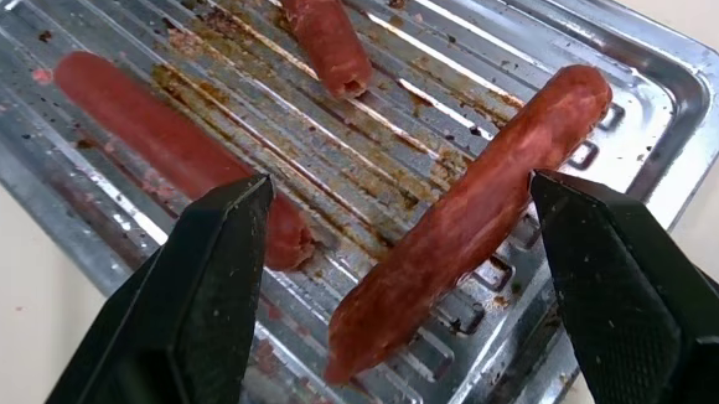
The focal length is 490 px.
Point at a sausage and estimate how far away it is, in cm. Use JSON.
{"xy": [460, 231], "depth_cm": 11.9}
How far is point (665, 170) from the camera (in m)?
0.12
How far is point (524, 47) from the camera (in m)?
0.15
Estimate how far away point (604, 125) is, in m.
0.14
